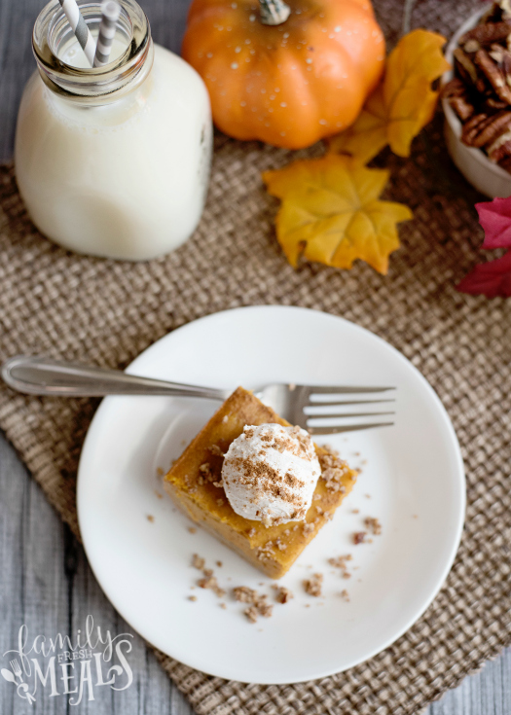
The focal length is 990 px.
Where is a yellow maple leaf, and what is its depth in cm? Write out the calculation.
Position in the image: (335, 212)
Edges: (263, 179), (397, 239)
Apparent span = sqrt((397 - 263)^2 + (239 - 179)^2) = 147 px
Actual span: about 7.0 cm
Distance = focal length * actual span / apparent span = 990 * 7.0 / 147 = 47.1 cm
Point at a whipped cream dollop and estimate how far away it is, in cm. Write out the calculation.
Position in the image: (271, 474)
Edges: (263, 522), (279, 424)
Apparent span = sqrt((279 - 263)^2 + (522 - 424)^2) = 99 px
Actual span: about 4.0 cm
Distance = focal length * actual span / apparent span = 990 * 4.0 / 99 = 40.0 cm
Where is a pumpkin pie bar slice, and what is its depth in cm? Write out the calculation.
Position in the image: (216, 506)
Edges: (191, 442), (313, 537)
Apparent span = sqrt((313 - 191)^2 + (537 - 442)^2) = 155 px
Actual span: about 6.6 cm
Distance = focal length * actual span / apparent span = 990 * 6.6 / 155 = 42.2 cm
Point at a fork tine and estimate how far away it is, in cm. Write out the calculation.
Position in the image: (343, 389)
Edges: (297, 386), (394, 389)
Apparent span = sqrt((394 - 297)^2 + (389 - 386)^2) = 97 px
Actual span: about 4.5 cm
Distance = focal length * actual span / apparent span = 990 * 4.5 / 97 = 45.9 cm
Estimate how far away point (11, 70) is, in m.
0.502
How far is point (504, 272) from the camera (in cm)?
44.8
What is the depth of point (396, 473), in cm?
44.7
